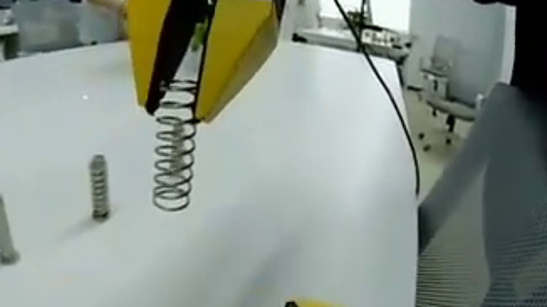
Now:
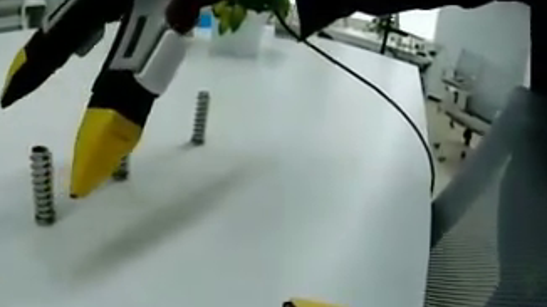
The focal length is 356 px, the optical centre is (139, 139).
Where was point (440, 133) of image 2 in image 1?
[423, 122]
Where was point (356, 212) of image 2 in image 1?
[343, 224]
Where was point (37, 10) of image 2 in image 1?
[11, 38]
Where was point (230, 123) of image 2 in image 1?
[211, 144]
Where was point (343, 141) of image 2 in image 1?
[324, 151]
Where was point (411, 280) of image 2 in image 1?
[403, 287]
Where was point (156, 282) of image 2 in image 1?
out of view
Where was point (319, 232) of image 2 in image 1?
[307, 249]
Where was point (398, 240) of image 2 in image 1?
[387, 248]
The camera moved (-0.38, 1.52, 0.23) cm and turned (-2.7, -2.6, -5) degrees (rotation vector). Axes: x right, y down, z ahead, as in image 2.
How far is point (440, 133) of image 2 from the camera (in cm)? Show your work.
Same point in image 1: (423, 122)
Lens distortion: too large to triangulate
Depth by eye ≈ 287.7 cm
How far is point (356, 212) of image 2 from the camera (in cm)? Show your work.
Same point in image 1: (343, 224)
Lens distortion: too large to triangulate
Depth by eye ≈ 27.4 cm
